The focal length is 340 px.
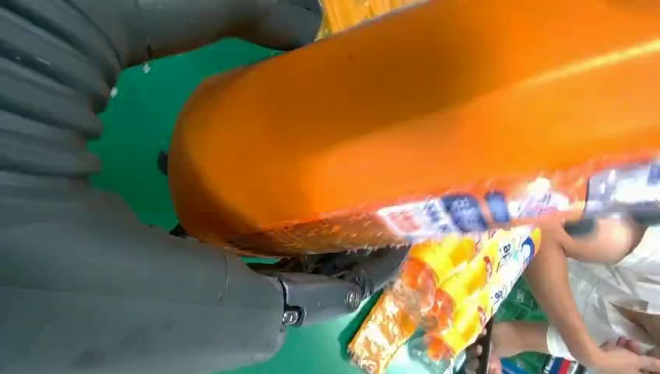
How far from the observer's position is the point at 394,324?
0.45 metres

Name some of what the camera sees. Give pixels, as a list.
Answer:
- bottle [428, 117]
